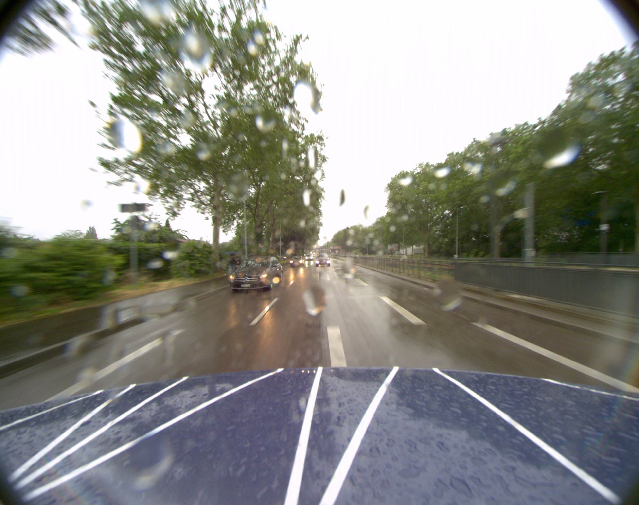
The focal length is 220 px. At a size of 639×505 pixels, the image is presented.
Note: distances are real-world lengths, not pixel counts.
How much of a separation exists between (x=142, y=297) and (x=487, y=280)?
39.5 feet

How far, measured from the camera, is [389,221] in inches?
2719

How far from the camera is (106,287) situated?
23.5ft

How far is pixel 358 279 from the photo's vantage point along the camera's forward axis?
43.7 feet

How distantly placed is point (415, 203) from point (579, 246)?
24.4 metres

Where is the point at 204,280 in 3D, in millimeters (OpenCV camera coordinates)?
(-6799, 1515, 13136)

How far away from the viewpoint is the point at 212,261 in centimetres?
1404

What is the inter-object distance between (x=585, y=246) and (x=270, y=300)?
143ft

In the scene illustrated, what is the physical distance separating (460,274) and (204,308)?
9044 millimetres

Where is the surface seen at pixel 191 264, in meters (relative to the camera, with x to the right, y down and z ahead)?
(-7.36, 0.56, 12.74)

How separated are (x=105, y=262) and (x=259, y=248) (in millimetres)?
19894

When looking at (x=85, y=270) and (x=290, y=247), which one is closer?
(x=85, y=270)

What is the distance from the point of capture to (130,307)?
7.13m

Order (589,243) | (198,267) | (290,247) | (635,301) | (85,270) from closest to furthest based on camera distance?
(635,301) → (85,270) → (198,267) → (589,243) → (290,247)

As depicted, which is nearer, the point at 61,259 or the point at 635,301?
the point at 635,301

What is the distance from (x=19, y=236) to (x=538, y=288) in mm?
17221

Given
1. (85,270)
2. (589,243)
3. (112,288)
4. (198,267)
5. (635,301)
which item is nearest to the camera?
(635,301)

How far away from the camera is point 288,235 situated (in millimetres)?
62210

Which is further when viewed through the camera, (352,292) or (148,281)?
(148,281)

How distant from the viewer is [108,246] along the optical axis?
44.4ft

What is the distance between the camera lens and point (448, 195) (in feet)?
111

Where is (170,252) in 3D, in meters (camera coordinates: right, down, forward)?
(-12.06, -0.22, 18.02)

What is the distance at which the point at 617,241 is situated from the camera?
2768 cm
